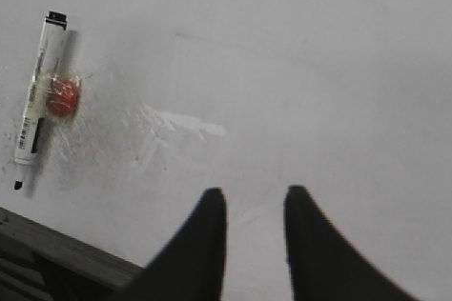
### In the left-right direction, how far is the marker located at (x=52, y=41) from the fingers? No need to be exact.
154 mm left

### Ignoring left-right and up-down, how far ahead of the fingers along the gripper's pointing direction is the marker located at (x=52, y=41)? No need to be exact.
258 mm

